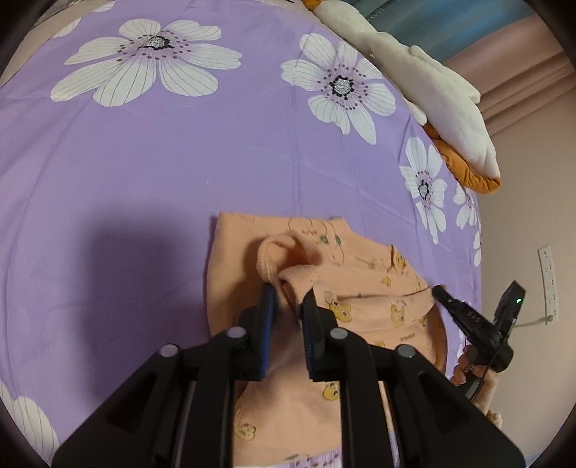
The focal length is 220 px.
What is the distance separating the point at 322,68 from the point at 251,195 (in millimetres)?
303

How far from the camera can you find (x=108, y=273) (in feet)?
0.332

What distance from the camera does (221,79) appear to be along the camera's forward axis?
8.02 inches

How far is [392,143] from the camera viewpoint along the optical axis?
1.267 feet

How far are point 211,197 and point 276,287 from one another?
90 millimetres

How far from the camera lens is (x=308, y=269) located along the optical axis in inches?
5.15

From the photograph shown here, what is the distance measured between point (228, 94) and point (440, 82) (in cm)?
50.9

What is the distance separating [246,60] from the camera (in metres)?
0.241

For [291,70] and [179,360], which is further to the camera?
[291,70]

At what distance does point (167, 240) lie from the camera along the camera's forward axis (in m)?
0.132

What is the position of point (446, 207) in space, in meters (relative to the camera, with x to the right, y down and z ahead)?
(0.440, -0.078, 0.498)

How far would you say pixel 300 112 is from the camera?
0.865ft

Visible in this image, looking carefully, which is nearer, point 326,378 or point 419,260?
point 326,378

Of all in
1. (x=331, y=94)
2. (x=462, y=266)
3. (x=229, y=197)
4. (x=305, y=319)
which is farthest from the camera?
(x=462, y=266)

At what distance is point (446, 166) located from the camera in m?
0.493

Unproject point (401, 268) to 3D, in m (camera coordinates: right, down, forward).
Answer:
(0.151, 0.045, 0.268)

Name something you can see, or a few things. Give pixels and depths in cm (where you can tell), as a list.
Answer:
- wall socket (549,281)
- purple flowered bedsheet (180,162): 15.2 cm

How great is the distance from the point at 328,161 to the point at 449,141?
488 mm
